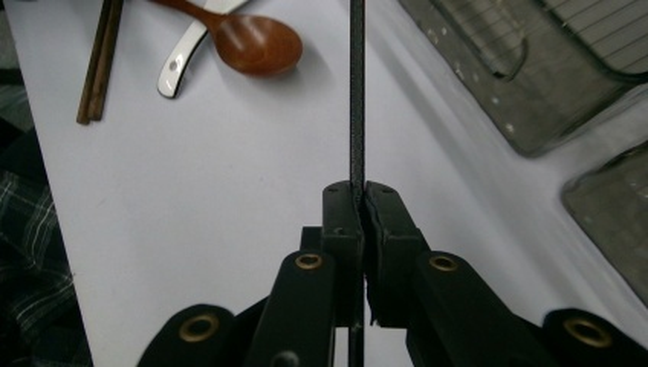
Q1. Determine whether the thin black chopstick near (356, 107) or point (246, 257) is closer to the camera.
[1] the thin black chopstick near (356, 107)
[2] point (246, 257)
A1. [1] the thin black chopstick near (356, 107)

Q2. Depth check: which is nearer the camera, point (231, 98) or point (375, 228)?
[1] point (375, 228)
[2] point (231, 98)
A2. [1] point (375, 228)

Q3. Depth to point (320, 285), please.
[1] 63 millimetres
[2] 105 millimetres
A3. [1] 63 millimetres

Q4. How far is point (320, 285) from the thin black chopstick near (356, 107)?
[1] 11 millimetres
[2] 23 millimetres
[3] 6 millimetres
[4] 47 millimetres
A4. [4] 47 millimetres

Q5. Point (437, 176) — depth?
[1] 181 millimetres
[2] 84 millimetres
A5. [1] 181 millimetres

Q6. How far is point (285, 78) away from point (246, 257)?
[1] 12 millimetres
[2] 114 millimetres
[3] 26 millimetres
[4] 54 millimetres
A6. [2] 114 millimetres

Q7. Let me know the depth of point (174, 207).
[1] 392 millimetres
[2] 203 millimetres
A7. [2] 203 millimetres

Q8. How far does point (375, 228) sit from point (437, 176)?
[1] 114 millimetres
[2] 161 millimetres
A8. [1] 114 millimetres

